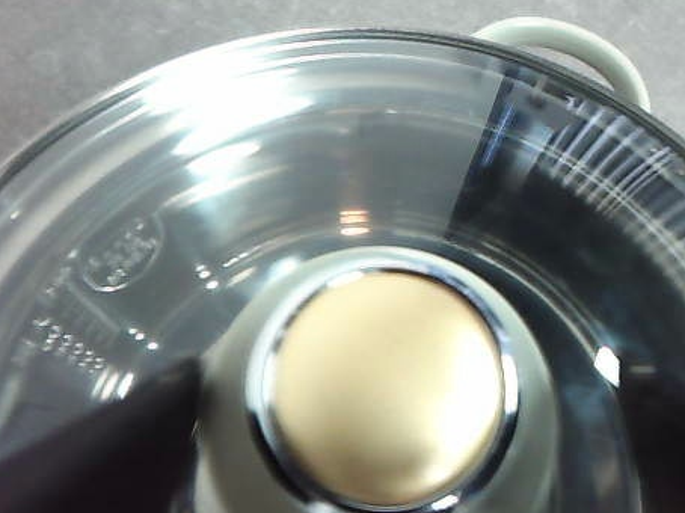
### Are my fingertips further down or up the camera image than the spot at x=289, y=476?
up

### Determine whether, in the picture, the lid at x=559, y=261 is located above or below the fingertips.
above

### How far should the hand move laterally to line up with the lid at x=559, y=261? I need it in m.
right by 0.048m

